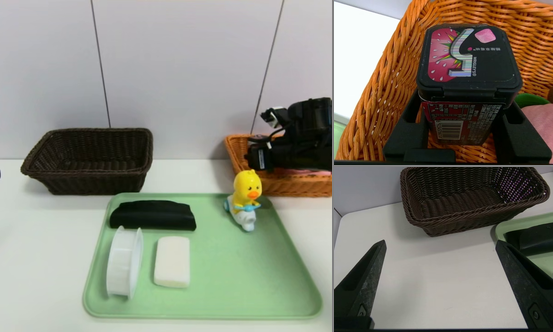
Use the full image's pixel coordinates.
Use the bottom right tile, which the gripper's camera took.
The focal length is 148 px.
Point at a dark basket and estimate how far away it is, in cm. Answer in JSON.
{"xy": [472, 196], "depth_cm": 43.2}
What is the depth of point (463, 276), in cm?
32.5
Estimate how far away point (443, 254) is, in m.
0.359
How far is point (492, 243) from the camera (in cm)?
35.7
